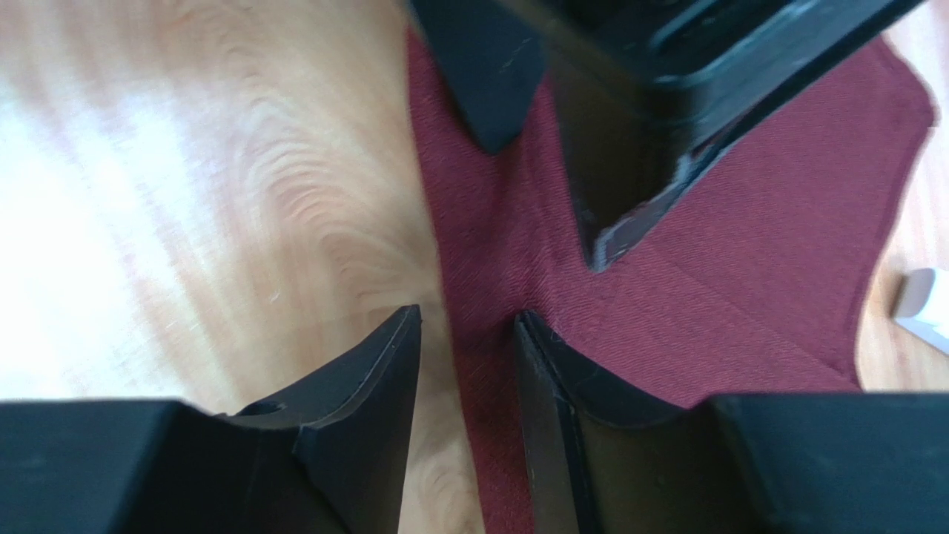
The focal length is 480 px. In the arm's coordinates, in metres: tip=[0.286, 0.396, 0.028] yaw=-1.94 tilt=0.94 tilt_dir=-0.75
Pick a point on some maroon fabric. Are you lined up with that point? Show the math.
Maroon fabric: pixel (720, 312)
Where the gripper would land if lowered straight down: (453, 316)
Offset right in the picture ≈ 0.125 m
Offset up in the picture ≈ -0.006 m
Picture right, in the arm's axes = (cos(yaw), sin(yaw)) = (cos(-1.94), sin(-1.94)) = (-0.361, -0.933)
Picture up, in the arm's axes = (-sin(yaw), cos(yaw)) = (0.933, -0.361)
Move = offset right × picture right + offset up × picture up = 0.125 × (-0.361, -0.933) + (-0.006) × (0.933, -0.361) = (-0.051, -0.114) m
Target = tip + move = (0.286, 0.396) + (-0.051, -0.114) = (0.235, 0.282) m
Distance to move = √((-0.051)² + (-0.114)²) = 0.125 m
Lined up (within 0.02 m)? 0.125 ≥ 0.02, so no
